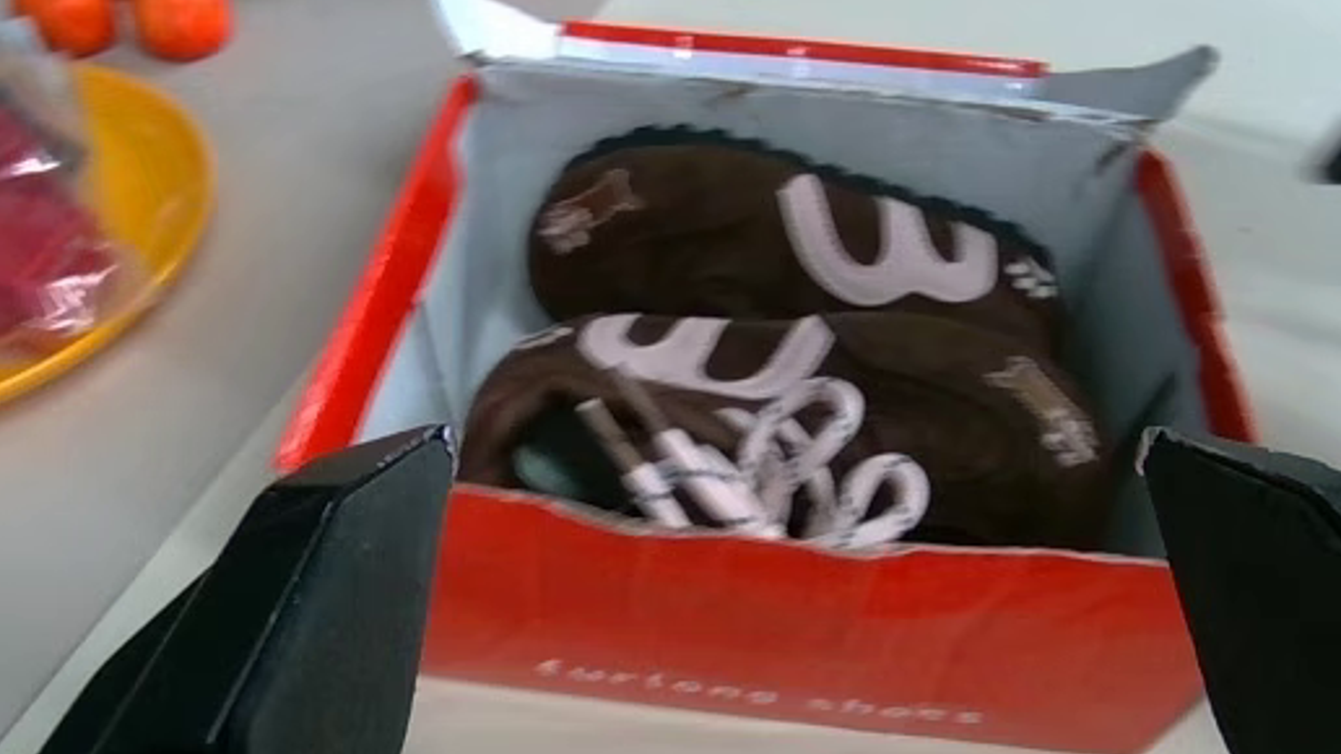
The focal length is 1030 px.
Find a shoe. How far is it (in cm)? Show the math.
Position in the image: (669, 222)
Opposite edges: (536, 219), (1049, 254)
Apparent size = sqrt((1049 - 536)**2 + (254 - 219)**2) = 514 px
Physical size ~ 14.8 cm
Distance = focal length * physical size / apparent size = 1030 * 14.8 / 514 = 29.7 cm
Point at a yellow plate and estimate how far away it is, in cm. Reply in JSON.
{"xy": [154, 170], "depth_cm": 37.2}
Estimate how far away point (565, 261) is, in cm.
29.3
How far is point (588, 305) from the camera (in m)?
0.295
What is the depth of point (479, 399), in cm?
24.9
